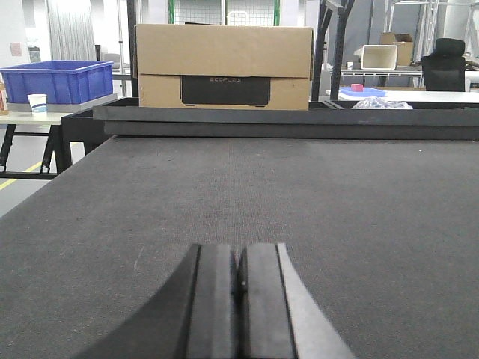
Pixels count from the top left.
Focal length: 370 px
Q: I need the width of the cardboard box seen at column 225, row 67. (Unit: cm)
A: 20.9
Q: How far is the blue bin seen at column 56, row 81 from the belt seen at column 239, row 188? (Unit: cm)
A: 116.3
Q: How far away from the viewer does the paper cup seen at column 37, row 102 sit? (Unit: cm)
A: 142.8
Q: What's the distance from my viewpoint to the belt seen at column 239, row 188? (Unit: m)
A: 0.642
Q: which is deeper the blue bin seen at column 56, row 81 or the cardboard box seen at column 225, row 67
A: blue bin
